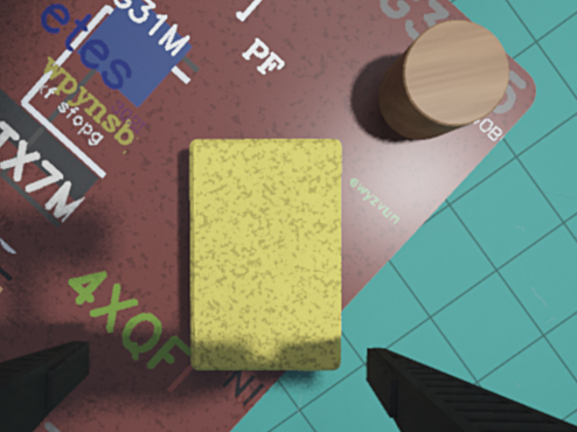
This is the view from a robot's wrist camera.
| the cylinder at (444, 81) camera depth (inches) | 6.5 |
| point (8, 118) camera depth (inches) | 7.5 |
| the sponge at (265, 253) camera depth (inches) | 6.8 |
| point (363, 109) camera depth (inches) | 7.9 |
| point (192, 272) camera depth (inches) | 6.8 |
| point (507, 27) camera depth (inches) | 8.1 |
